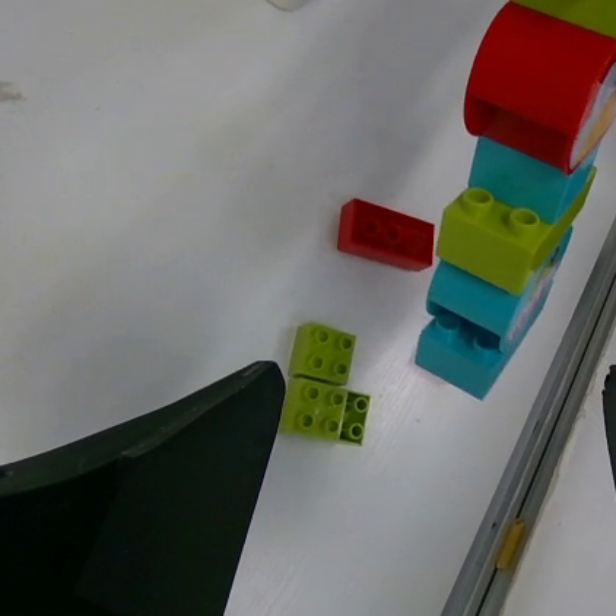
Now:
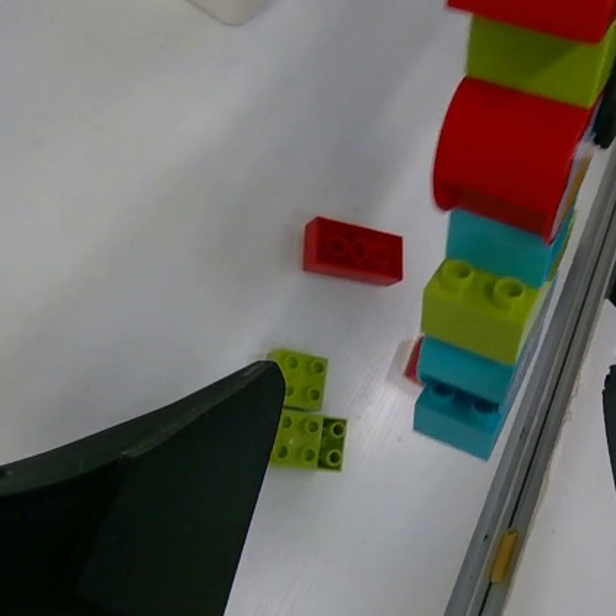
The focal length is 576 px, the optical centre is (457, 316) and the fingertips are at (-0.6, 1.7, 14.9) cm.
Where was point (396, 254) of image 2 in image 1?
[427, 241]
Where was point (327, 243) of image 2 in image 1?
[362, 224]
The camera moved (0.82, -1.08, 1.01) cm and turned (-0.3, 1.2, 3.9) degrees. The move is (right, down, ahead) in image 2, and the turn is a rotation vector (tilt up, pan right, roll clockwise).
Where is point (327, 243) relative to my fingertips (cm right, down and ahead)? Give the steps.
Same point in image 1: (362, 224)
Lens distortion: small
Corrected for the turn = (362, 224) rotated by (0.3, -1.2, -3.9) degrees = (343, 228)
Shift in x = 343 - 327 = 16 px
Pixels from centre = 343 - 457 = -114 px
Depth = (focal length * move right - pixels from centre * move ahead) / shift = (576 * 0.82 - (-114) * 1.01) / 16 = (472.32 - (-115.14)) / 16 = 587.46 / 16 = 36.7 cm
Right of the camera = (x - centre x) * depth / focal length = (327 - 457) * 36.7 / 576 = -8.3 cm
Down from the camera = (y - centre y) * depth / focal length = (243 - 316) * 36.7 / 576 = -4.7 cm
Offset = (right, down, depth) - fingertips = (-8.3, -4.7, 36.7) - (-0.6, 1.7, 14.9) = (-7.7, -6.4, 21.8) cm
Between the fingers? no
